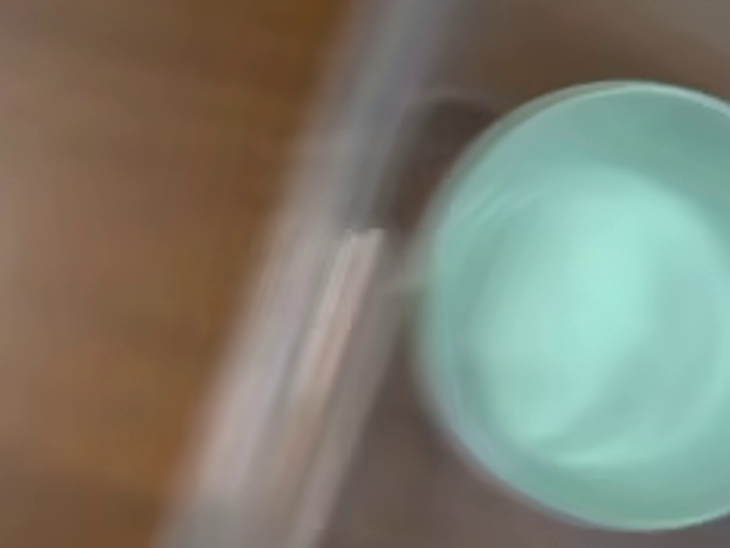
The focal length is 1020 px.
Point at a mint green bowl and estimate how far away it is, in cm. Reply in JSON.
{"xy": [640, 327], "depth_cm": 31.1}
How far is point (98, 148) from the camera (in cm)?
33.4
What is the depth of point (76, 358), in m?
0.325
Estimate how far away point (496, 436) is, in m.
0.302
